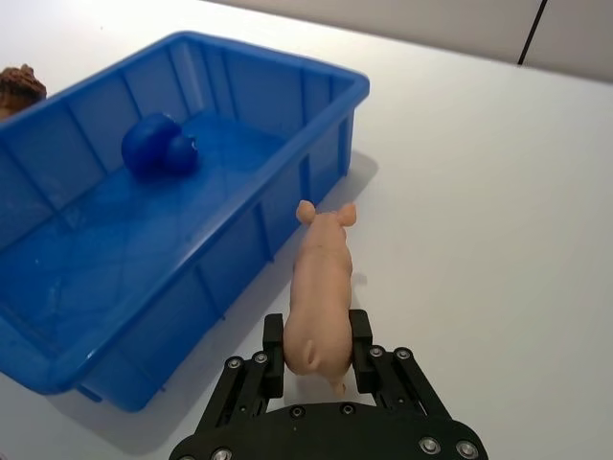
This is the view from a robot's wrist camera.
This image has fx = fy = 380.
Input: The orange-tan doll at x=321, y=278 is how far from the blue doll at x=158, y=146?
a) 18.2 cm
b) 51.0 cm
c) 85.3 cm
d) 30.4 cm
Output: a)
Input: Give the depth of pixel x=451, y=147 relative to the camera.
a) 31.1 cm
b) 22.1 cm
Output: a)
Input: which is nearer, the blue doll at x=158, y=146 or pixel x=235, y=195
a) the blue doll at x=158, y=146
b) pixel x=235, y=195
Output: b)
